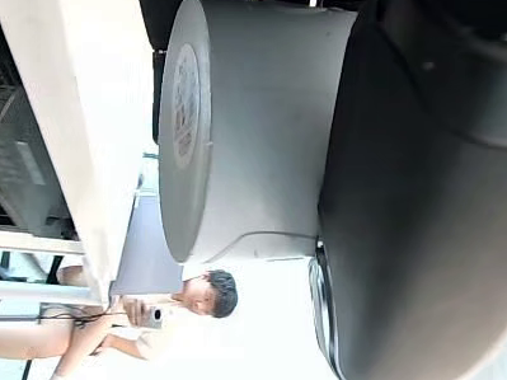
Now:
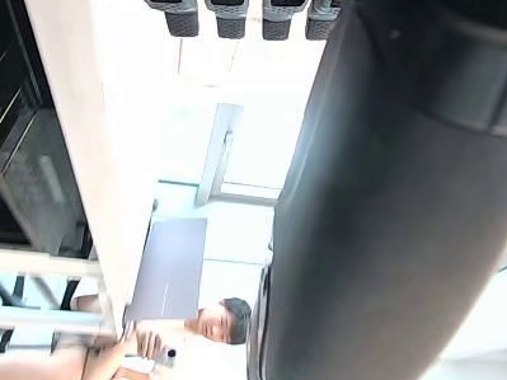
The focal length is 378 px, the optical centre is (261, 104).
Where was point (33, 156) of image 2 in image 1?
[10, 142]
